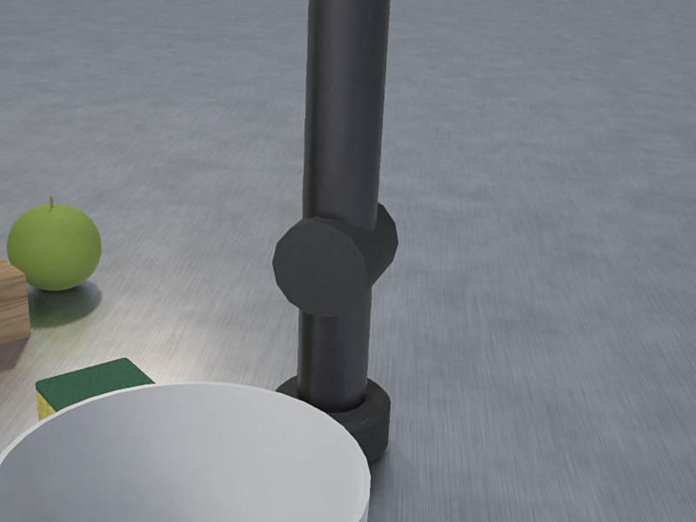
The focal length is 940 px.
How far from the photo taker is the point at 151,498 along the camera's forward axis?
51.8 centimetres

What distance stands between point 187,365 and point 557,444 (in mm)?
278

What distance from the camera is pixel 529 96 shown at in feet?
5.697

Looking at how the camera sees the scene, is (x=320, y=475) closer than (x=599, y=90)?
Yes

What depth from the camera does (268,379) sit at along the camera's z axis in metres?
0.702

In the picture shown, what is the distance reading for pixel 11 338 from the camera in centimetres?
74.2

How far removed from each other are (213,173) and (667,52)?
152.1cm

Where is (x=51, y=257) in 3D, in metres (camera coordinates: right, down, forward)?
(-0.249, -0.003, 0.795)

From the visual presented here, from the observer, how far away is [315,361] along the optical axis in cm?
58.4

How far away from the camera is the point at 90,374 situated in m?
0.632

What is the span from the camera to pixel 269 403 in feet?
1.627

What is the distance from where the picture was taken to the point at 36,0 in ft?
8.965

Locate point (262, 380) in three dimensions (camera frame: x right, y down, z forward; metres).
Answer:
(-0.064, 0.089, 0.701)

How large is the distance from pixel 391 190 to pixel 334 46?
650 millimetres

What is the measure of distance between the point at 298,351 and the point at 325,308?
0.053m

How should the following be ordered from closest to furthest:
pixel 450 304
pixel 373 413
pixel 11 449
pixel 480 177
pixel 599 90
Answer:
pixel 11 449, pixel 373 413, pixel 450 304, pixel 480 177, pixel 599 90

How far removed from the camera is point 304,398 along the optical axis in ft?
1.968

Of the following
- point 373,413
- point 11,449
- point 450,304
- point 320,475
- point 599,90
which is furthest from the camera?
point 599,90

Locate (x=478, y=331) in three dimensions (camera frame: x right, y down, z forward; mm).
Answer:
(110, 59, 796)

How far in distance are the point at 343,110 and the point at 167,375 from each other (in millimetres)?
278

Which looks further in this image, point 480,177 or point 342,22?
point 480,177

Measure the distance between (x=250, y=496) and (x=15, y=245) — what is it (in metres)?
0.389
